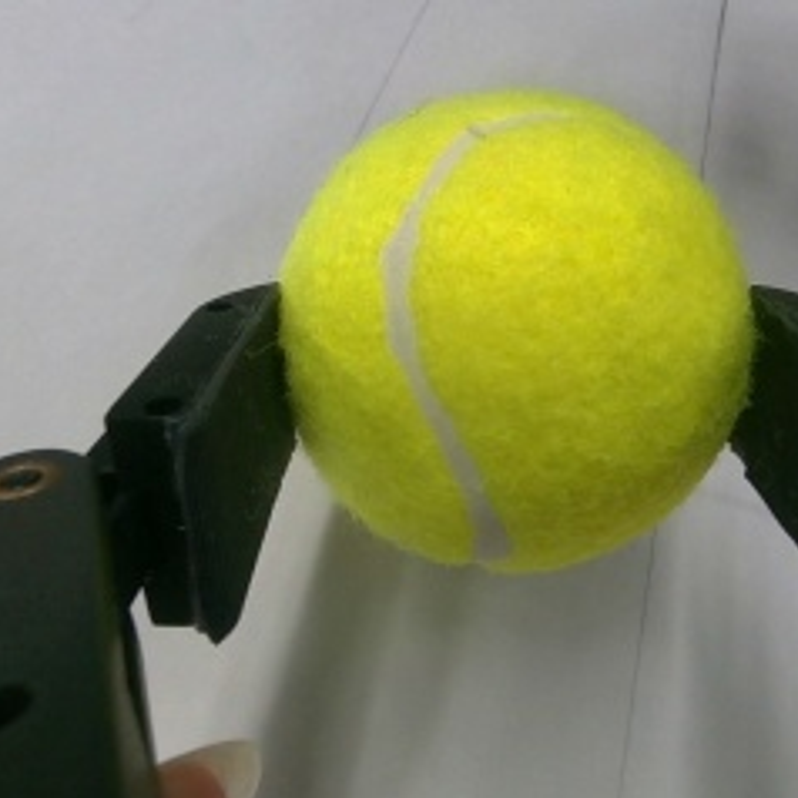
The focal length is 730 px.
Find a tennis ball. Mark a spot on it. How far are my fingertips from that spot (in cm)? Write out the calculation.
Where the fingertips would meet: pixel (498, 371), depth: about 10.8 cm
Tennis ball: pixel (518, 333), depth: about 6.9 cm
Ahead = object depth - fingertip depth = 6.9 - 10.8 = -3.9 cm
Right of the fingertips: about 0.0 cm
Down from the fingertips: about -0.2 cm
Straight-line distance = sqrt(ahead^2 + right^2 + down^2) = sqrt((-3.9)^2 + 0.0^2 + (-0.2)^2) = 3.9 cm
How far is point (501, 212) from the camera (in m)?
0.071
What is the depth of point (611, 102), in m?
0.215
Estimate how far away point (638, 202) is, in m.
0.075
